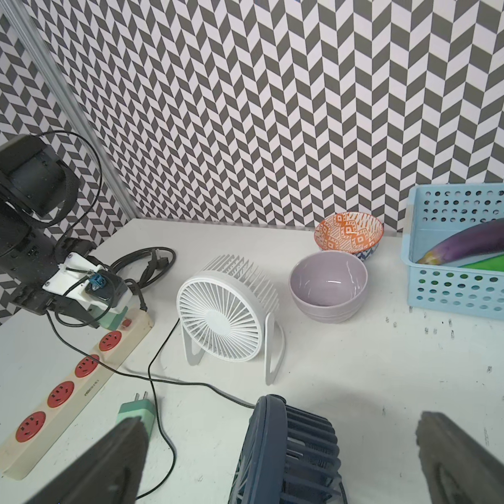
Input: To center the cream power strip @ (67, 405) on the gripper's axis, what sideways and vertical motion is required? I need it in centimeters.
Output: 27.5 centimeters to the left, 25.4 centimeters down
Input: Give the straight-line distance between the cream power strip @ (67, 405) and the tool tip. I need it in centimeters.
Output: 42.6 centimeters
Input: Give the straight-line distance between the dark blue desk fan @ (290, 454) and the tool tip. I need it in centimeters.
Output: 12.9 centimeters
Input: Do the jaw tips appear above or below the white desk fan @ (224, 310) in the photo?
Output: below
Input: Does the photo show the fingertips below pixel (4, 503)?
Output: no
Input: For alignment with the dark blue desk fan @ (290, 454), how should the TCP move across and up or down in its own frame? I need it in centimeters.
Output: 1.9 centimeters to the right, 11.3 centimeters down
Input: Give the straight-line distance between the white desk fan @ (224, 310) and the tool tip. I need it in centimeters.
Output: 25.1 centimeters
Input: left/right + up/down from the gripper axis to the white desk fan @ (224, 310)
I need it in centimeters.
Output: 4.8 centimeters to the left, 11.3 centimeters down
